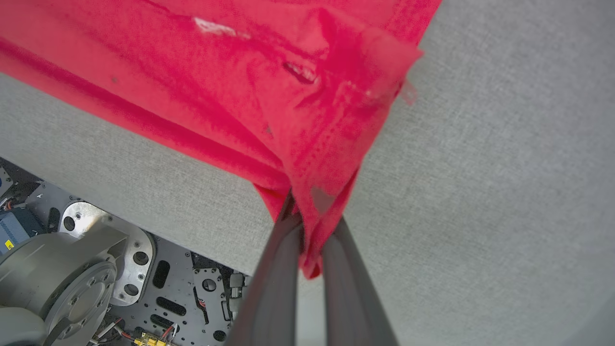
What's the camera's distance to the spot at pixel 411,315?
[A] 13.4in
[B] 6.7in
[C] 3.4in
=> B
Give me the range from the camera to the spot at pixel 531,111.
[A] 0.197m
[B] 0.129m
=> B
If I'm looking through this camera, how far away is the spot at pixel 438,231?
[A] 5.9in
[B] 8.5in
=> A
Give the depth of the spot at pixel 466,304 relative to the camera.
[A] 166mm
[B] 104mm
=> A
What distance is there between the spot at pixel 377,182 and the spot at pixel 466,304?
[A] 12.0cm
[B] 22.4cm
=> A
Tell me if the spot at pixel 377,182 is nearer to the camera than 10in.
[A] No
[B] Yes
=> B
